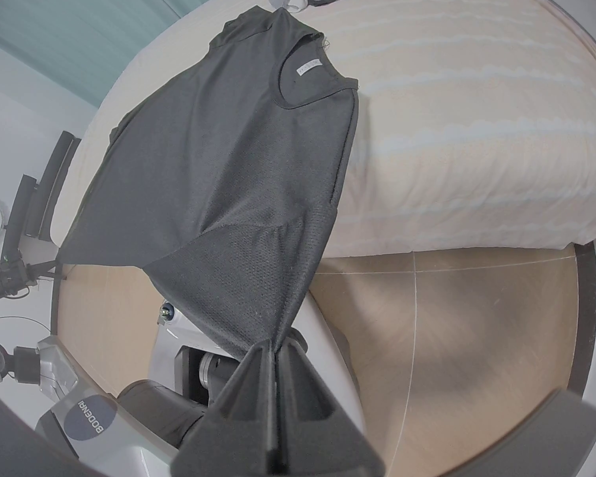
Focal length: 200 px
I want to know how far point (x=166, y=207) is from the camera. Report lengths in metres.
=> 0.24 m
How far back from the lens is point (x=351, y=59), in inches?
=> 8 in
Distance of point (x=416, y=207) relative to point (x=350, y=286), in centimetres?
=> 40 cm
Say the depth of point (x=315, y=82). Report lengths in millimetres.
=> 195 mm
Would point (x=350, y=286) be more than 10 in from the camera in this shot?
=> yep
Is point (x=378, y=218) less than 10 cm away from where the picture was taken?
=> nope
